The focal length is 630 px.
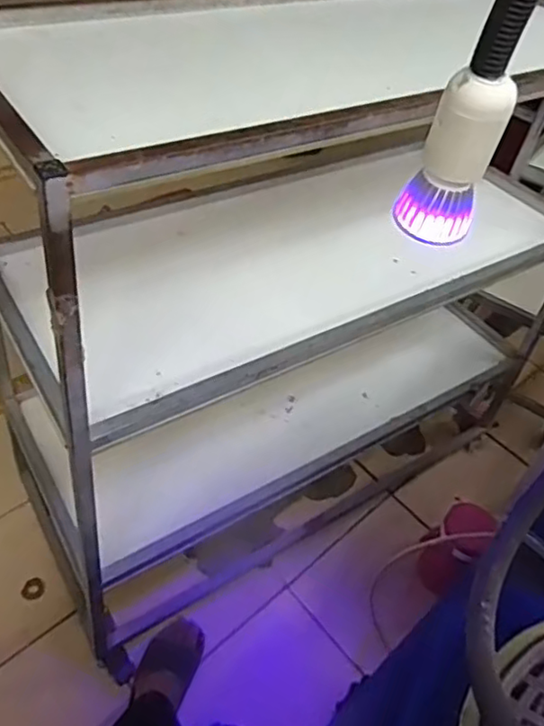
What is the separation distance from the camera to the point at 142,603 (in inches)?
57.53

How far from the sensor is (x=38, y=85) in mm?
754

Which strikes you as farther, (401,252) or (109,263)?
(401,252)

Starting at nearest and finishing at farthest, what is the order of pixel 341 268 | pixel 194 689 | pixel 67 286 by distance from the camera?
1. pixel 67 286
2. pixel 341 268
3. pixel 194 689

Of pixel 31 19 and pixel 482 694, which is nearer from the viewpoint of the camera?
pixel 482 694

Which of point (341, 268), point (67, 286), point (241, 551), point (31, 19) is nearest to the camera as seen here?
point (67, 286)

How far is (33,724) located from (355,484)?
903 millimetres

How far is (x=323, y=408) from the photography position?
1493 millimetres

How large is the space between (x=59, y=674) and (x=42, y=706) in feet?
0.198

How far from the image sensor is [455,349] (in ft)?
5.224

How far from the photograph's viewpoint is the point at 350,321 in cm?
107.5

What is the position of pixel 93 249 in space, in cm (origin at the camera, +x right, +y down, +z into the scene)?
(-32.7, -21.2, 110.9)

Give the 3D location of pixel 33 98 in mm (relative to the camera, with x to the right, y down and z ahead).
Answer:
(-296, -331, 730)

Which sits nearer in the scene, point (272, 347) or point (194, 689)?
point (272, 347)

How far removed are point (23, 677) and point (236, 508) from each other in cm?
57.9

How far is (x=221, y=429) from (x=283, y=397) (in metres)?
0.177

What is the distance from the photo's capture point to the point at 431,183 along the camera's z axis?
37.0 centimetres

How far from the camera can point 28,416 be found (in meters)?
1.317

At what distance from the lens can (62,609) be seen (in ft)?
4.699

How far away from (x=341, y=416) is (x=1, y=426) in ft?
2.904

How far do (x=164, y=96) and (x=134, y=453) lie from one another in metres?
0.671

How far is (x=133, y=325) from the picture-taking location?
98.2 cm

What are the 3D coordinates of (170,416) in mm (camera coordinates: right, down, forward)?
(-146, 69, 901)
